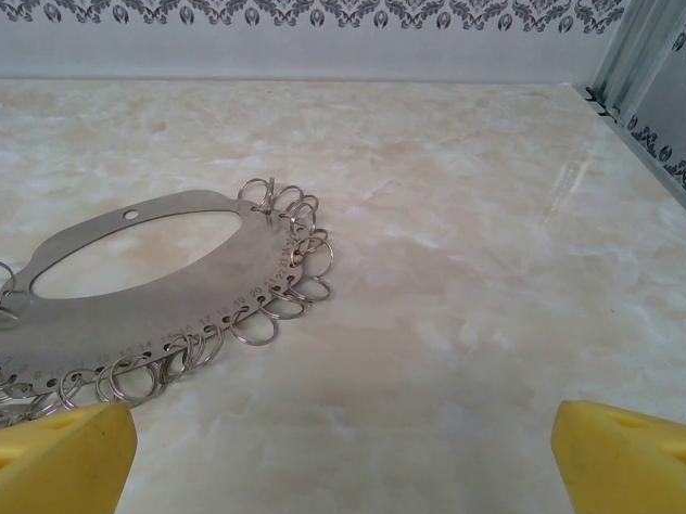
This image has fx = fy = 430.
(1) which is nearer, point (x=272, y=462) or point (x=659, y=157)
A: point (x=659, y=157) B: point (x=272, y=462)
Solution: B
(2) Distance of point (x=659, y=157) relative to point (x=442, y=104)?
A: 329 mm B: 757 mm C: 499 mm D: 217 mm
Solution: D
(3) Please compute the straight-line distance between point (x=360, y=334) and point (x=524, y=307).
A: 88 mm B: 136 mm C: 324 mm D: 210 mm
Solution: A
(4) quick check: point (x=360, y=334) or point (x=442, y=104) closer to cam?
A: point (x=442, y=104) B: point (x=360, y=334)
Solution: B
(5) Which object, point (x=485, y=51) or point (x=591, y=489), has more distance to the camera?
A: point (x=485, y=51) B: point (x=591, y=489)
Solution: A
